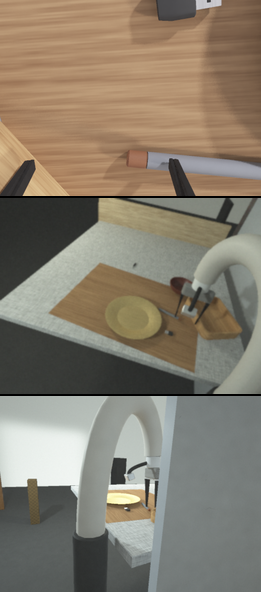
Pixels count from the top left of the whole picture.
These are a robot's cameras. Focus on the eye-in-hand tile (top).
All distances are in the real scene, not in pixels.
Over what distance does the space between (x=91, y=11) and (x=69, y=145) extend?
0.266 ft

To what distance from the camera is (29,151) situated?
15.7cm

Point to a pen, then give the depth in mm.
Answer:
[207,165], 148 mm

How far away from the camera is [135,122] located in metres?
0.148

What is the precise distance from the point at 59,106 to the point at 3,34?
48 mm

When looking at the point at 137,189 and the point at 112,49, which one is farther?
the point at 137,189

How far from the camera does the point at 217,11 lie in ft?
0.410

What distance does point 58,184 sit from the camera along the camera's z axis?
0.166 m

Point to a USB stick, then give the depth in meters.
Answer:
(185, 1), 0.115 meters

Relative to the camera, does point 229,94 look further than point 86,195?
No

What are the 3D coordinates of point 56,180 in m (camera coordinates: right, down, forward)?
(-0.049, 0.055, 0.165)

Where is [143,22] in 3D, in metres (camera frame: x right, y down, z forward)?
(0.006, -0.038, 0.127)

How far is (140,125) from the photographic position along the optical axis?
0.489 feet

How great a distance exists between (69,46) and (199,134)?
91 mm

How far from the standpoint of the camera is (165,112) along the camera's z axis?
0.478 feet

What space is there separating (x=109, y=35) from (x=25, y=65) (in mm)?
49

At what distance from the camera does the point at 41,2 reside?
0.406 feet

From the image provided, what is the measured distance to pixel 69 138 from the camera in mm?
153
